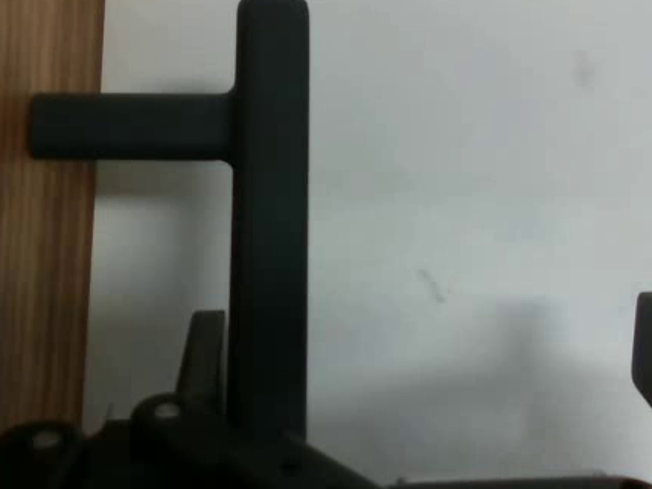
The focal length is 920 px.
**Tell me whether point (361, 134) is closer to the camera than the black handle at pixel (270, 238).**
no

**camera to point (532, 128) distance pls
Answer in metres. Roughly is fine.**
approximately 0.24 metres

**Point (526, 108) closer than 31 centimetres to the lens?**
yes

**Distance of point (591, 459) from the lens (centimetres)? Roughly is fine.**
approximately 23 centimetres

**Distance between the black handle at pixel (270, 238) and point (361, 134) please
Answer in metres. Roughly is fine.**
approximately 0.09 metres

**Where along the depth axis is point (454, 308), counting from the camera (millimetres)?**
approximately 233 millimetres

